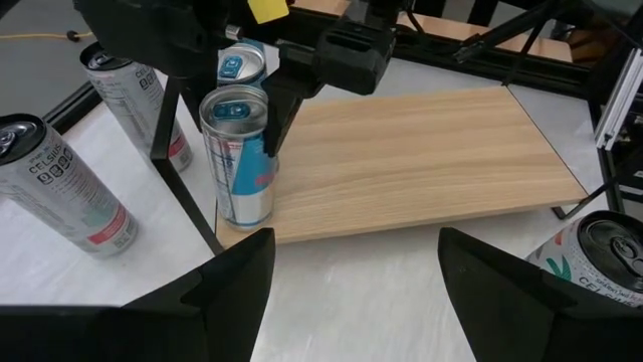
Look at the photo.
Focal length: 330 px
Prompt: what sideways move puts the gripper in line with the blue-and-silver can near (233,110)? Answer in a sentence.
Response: The lateral shift required before the jaws line up with the blue-and-silver can near (233,110) is 7.4 cm left.

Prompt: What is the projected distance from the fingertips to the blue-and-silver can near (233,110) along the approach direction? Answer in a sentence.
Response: The fingertips would draw level with the blue-and-silver can near (233,110) after a forward move of 13.4 cm.

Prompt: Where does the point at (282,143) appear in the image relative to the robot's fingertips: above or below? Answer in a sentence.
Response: In the image, the point at (282,143) is above the robot's fingertips.

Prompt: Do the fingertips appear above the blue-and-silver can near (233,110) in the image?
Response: No.

